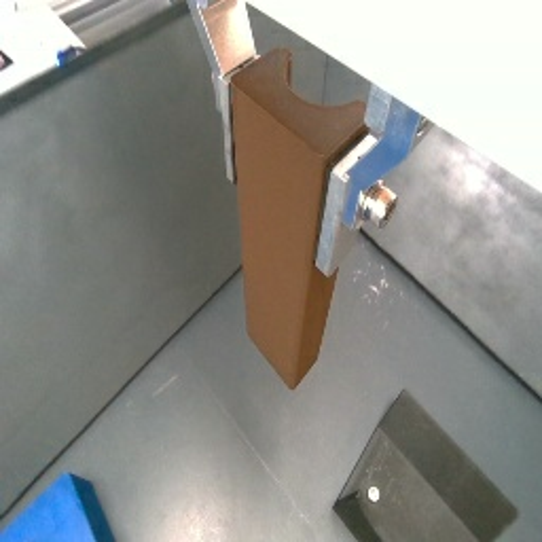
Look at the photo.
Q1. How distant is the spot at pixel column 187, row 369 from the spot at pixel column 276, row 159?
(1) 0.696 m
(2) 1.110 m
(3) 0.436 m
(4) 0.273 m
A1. 4

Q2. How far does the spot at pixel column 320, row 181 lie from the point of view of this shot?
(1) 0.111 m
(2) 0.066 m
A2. 1

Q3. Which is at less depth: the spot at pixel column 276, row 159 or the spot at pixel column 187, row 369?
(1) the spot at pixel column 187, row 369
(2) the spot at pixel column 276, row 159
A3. 2

